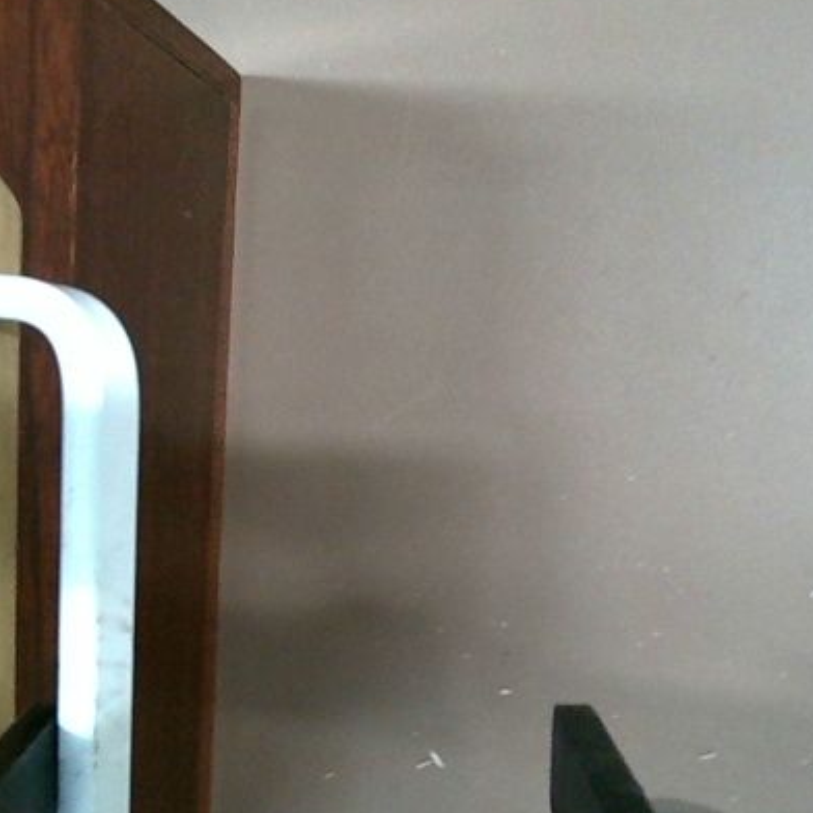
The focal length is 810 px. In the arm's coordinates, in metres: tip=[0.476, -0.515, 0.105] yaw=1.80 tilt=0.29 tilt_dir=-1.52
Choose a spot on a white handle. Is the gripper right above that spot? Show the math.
White handle: pixel (94, 351)
Where the gripper would land: (431, 612)
Offset right in the picture ≈ -0.021 m
Offset up in the picture ≈ 0.079 m
Picture right, in the arm's axes = (cos(yaw), sin(yaw)) = (cos(1.80), sin(1.80)) = (-0.227, 0.974)
Picture up, in the arm's axes = (-sin(yaw), cos(yaw)) = (-0.974, -0.227)
Move = offset right * picture right + offset up * picture up = -0.021 * (-0.227, 0.974) + 0.079 * (-0.974, -0.227) = (-0.072, -0.038) m
Target = tip + move = (0.476, -0.515) + (-0.072, -0.038) = (0.404, -0.553) m
Distance to move = sqrt((-0.072)^2 + (-0.038)^2) = 0.081 m
Lined up (within 0.02 m)? 0.081 >= 0.02, so no
